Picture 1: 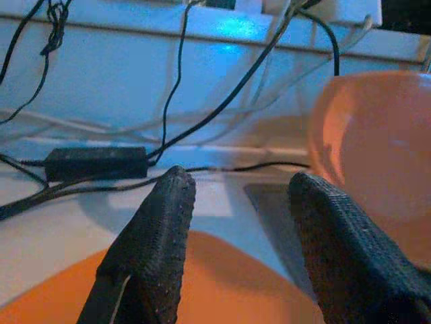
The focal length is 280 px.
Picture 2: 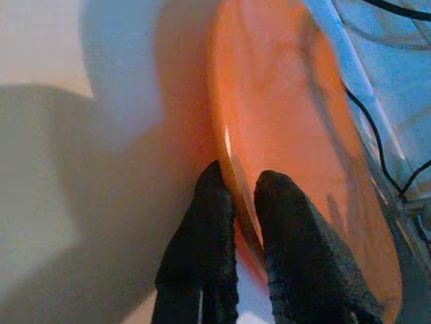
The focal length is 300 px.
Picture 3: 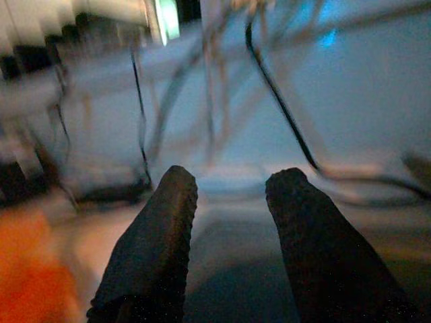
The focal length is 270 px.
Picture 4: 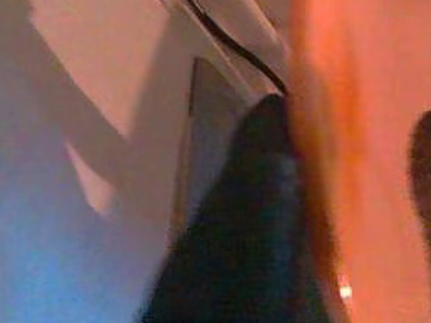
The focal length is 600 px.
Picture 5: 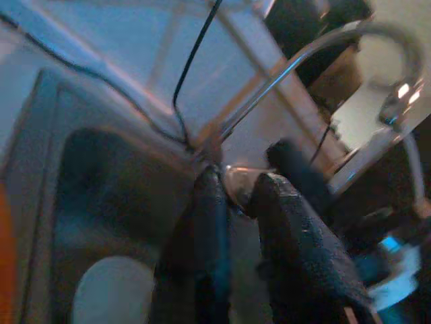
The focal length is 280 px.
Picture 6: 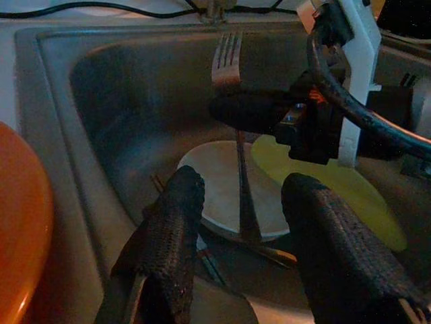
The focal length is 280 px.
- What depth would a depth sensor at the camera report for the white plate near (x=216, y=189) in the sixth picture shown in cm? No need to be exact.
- 32 cm.
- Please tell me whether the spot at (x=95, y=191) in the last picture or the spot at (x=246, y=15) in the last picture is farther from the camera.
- The spot at (x=246, y=15) in the last picture.
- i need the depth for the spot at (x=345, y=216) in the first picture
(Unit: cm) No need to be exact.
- 7 cm.
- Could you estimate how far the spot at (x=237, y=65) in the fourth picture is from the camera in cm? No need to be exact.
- 42 cm.
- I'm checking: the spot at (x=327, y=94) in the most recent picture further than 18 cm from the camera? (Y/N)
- N.
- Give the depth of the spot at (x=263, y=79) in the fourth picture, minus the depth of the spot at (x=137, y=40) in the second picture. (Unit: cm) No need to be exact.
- 34 cm.
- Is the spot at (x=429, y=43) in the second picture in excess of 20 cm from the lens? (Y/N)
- Y.
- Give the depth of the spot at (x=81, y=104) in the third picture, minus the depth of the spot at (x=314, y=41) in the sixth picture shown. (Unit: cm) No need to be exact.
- 39 cm.
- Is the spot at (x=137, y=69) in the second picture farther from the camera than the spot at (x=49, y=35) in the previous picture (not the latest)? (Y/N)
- N.
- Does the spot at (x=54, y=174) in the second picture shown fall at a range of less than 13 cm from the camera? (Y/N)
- Y.
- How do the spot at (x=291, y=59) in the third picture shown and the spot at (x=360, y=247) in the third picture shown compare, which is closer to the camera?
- The spot at (x=360, y=247) in the third picture shown.
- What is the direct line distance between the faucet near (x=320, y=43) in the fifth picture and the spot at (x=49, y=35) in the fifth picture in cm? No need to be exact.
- 37 cm.
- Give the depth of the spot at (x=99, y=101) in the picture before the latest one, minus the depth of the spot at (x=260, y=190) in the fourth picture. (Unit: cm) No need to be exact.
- 28 cm.
